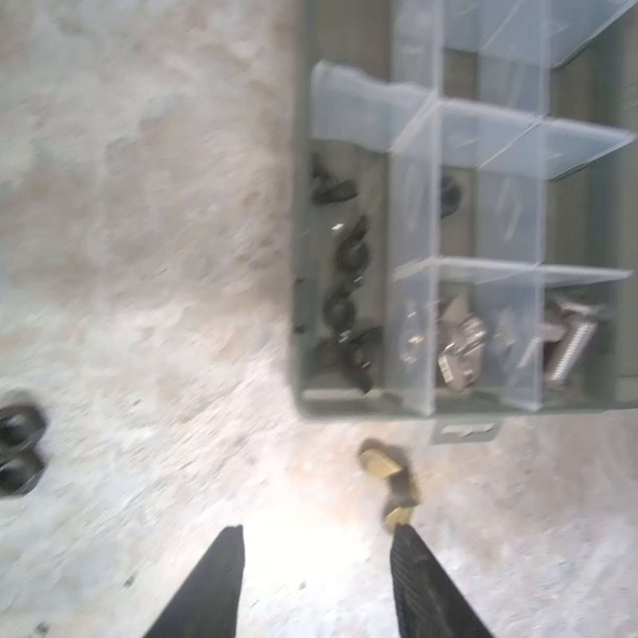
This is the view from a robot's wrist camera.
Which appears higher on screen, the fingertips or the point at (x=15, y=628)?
In the image, the fingertips appear higher than the point at (x=15, y=628).
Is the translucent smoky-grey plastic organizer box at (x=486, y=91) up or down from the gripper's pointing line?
You'd move up.
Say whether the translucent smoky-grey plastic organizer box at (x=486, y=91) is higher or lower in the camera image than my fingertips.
The translucent smoky-grey plastic organizer box at (x=486, y=91) is higher in the camera image.
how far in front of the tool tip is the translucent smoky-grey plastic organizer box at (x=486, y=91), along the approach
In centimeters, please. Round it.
It's 22 cm.
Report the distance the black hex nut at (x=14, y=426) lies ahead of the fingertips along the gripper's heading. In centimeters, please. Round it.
Estimated 8 cm.
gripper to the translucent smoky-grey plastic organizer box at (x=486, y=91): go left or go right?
Right, as far as I can tell.
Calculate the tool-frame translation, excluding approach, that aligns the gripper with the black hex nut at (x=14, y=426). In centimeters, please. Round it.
The gripper should go 15 cm left and 3 cm down.
